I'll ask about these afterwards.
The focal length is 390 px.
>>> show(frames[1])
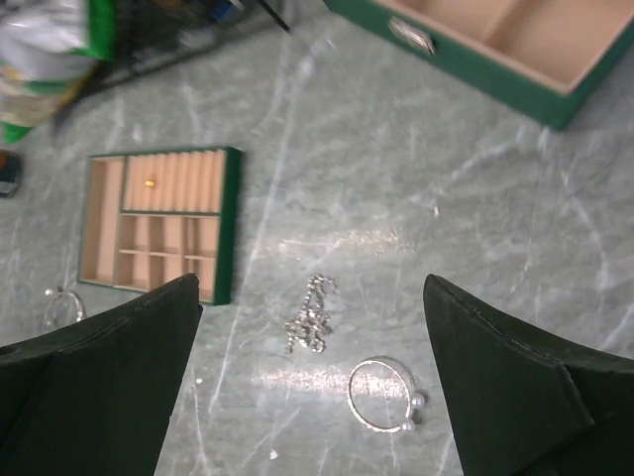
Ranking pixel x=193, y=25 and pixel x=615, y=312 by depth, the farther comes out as pixel x=193, y=25.
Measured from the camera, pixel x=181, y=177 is 40.3 cm away.
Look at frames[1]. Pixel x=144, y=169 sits 42.7 cm from the camera.
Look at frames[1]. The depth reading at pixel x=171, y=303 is 12.3 cm.
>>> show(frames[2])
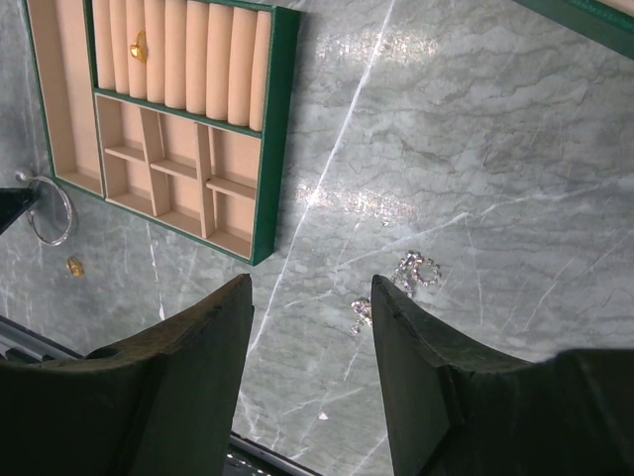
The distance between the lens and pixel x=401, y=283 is 24.3 cm.
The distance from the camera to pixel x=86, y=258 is 39.8 cm.
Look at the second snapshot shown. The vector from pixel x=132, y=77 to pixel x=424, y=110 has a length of 19.3 cm.
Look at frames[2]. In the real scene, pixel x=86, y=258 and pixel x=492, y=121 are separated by 39.7 cm, point to point.
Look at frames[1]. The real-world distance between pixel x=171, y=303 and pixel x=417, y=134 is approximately 25.3 cm.
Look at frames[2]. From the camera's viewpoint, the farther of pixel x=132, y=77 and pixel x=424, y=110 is pixel x=132, y=77.
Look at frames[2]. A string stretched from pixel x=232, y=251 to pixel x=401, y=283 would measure 11.6 cm.
